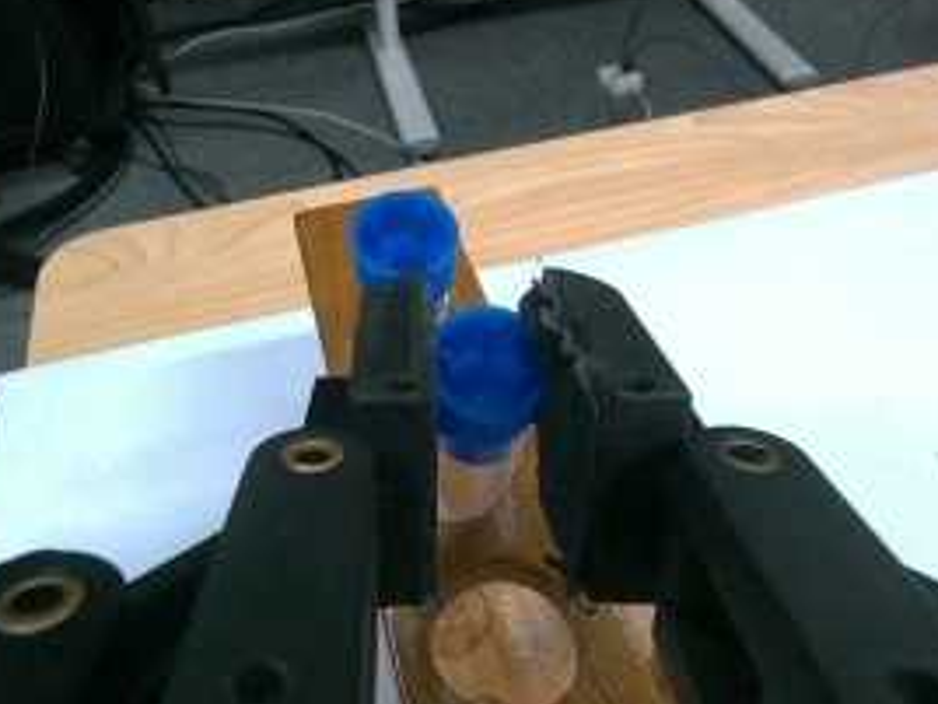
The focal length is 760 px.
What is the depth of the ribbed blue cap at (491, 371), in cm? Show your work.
True size: about 1.9 cm
Edges: (491, 306), (491, 460)
Size in the image = 460 - 306 = 154 px
Depth = focal length * true size / size in the image = 760 * 1.9 / 154 = 9.4 cm
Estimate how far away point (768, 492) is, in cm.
6.5
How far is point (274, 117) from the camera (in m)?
1.49
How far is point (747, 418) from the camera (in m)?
0.23
